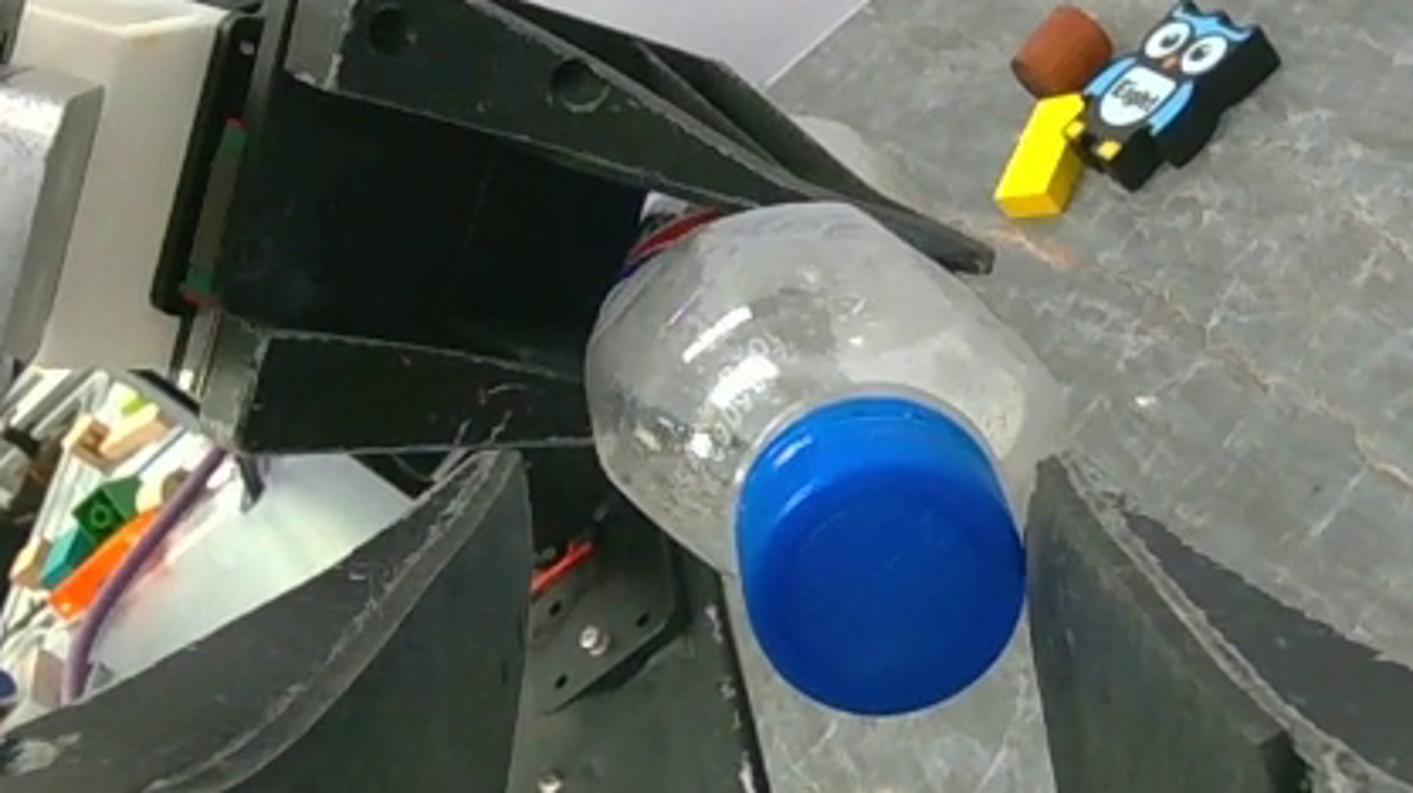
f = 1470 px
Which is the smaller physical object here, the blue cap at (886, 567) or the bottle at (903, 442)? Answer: blue cap
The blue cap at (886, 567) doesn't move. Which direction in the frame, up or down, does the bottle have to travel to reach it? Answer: down
